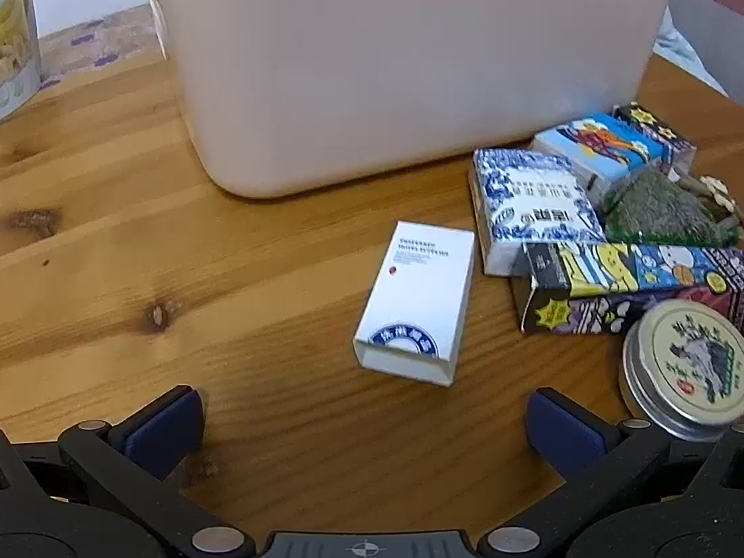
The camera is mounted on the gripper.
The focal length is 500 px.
- depth reading for the wooden table at (65, 264): 19.9 centimetres.
- the white box at (412, 297) grip opening: 3.2 centimetres.
- camera-to-beige bin at (407, 56) distance: 18.6 centimetres.
- measured depth of the white box at (412, 297): 16.9 centimetres.
